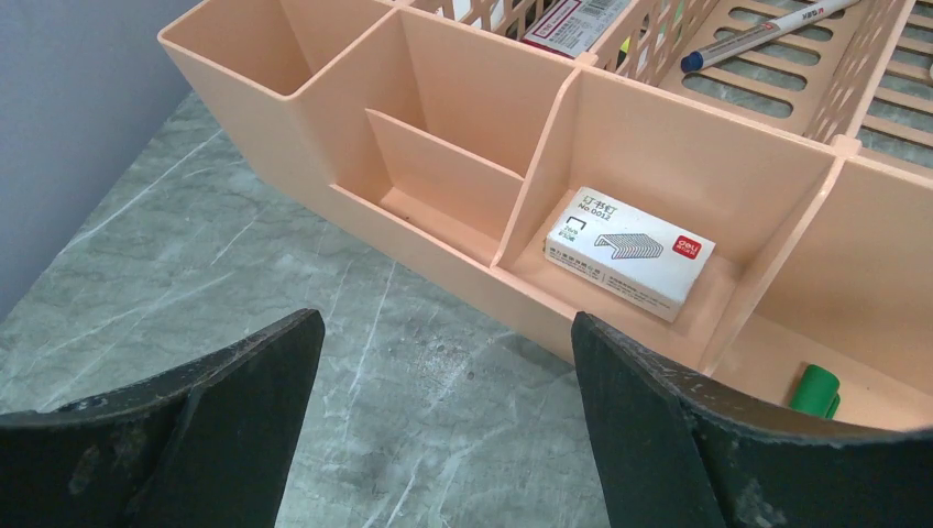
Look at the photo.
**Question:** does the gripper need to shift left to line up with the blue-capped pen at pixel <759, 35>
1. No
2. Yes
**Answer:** 1. No

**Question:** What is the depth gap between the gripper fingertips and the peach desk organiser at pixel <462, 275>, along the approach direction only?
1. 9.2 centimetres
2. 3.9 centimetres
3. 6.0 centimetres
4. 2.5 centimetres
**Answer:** 2. 3.9 centimetres

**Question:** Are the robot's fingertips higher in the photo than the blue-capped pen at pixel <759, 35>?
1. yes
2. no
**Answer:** 2. no

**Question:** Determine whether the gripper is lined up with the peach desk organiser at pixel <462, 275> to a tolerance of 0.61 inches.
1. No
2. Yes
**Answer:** 1. No

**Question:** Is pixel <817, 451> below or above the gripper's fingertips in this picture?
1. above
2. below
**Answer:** 2. below

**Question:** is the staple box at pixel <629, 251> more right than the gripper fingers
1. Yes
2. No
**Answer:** 1. Yes

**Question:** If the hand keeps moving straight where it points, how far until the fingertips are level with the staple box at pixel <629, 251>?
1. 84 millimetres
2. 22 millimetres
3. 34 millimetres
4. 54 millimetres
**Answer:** 3. 34 millimetres

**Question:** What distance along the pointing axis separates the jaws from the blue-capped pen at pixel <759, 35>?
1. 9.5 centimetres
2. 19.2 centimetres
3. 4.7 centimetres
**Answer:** 2. 19.2 centimetres

